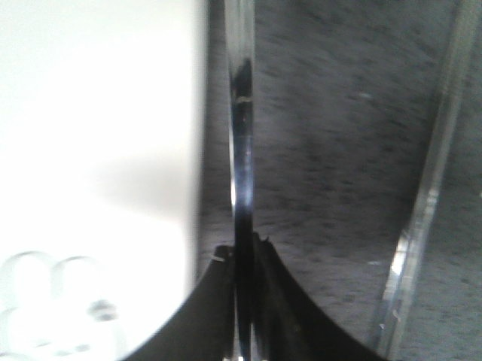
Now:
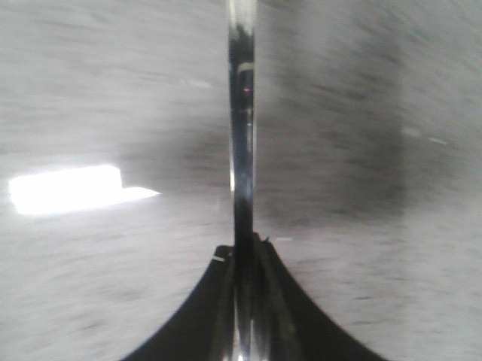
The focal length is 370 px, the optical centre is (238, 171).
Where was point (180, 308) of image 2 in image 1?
on the gripper
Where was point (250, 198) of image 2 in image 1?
moved
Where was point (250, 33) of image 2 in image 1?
moved
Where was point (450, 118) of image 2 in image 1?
out of view
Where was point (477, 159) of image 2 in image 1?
out of view
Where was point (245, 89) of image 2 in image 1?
moved
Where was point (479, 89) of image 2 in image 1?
out of view
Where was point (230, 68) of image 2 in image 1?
moved
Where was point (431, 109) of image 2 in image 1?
out of view
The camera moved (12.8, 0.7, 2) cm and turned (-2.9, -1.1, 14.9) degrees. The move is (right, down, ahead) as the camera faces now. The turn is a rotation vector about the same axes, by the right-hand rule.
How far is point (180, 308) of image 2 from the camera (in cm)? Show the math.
Same point in image 1: it moves with the camera, so can't triangulate
Depth ≈ 7.9 cm
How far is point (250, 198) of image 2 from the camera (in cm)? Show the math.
Same point in image 1: it moved, so can't triangulate
Depth ≈ 11.2 cm
